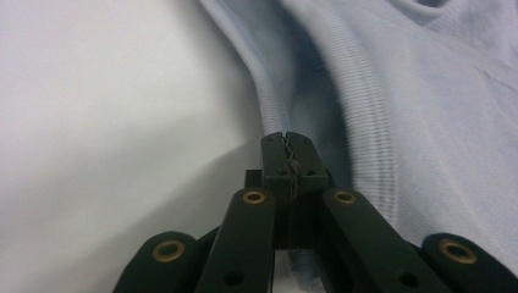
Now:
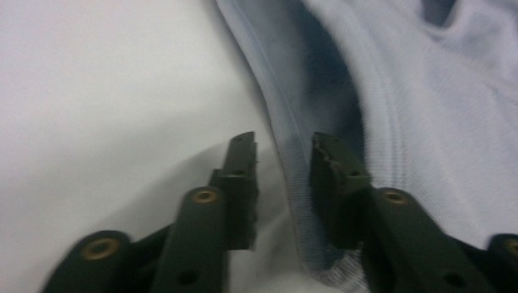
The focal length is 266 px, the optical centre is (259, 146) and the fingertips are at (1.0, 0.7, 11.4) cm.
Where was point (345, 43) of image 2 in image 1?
[321, 38]
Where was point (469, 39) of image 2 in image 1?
[469, 15]
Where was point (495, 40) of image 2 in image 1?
[494, 18]
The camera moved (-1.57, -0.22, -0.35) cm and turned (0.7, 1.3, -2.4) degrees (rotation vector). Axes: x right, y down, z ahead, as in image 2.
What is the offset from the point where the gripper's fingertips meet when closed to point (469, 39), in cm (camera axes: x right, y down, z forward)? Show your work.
Match in image 1: (469, 15)
Lens distortion: small
With the camera's turn undone = (469, 15) rotated by (-0.7, -1.3, 2.4) degrees = (463, 30)
Parallax in y = 30 - 39 = -9 px, too small to triangulate
Depth ~ 22.4 cm
Right of the camera ~ 17.9 cm
Down from the camera ~ -9.1 cm
From the fingertips = (right, down, depth) - fingertips = (17.9, -9.1, 22.4) - (1.0, 0.7, 11.4) = (16.9, -9.8, 11.0) cm
Between the fingers? no
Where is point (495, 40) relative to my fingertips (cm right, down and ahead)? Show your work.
Match in image 1: (494, 18)
Lens distortion: small
With the camera's turn undone = (494, 18) rotated by (-0.7, -1.3, 2.4) degrees = (487, 34)
Parallax in x = 487 - 495 = -8 px, too small to triangulate
Depth ~ 22.7 cm
Right of the camera ~ 20.4 cm
Down from the camera ~ -9.1 cm
From the fingertips = (right, down, depth) - fingertips = (20.4, -9.1, 22.7) - (1.0, 0.7, 11.4) = (19.4, -9.8, 11.3) cm
Between the fingers? no
